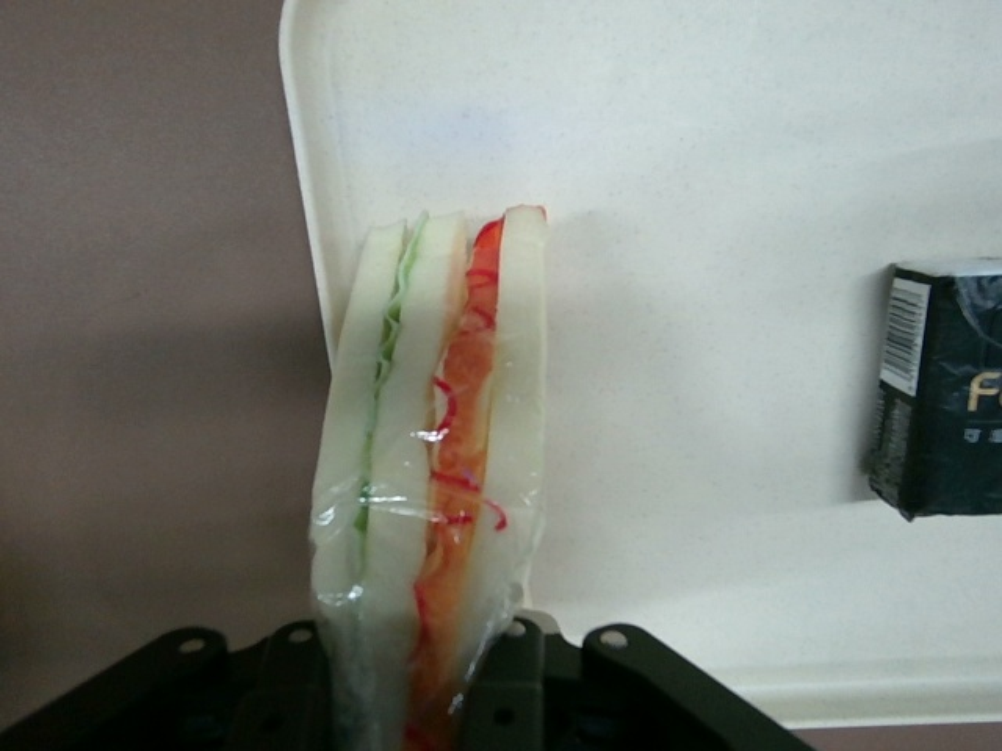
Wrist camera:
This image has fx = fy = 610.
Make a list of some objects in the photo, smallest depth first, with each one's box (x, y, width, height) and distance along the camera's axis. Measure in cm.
black tissue pack: [869, 258, 133, 261], 17.3 cm
white tray: [280, 0, 722, 726], 17.9 cm

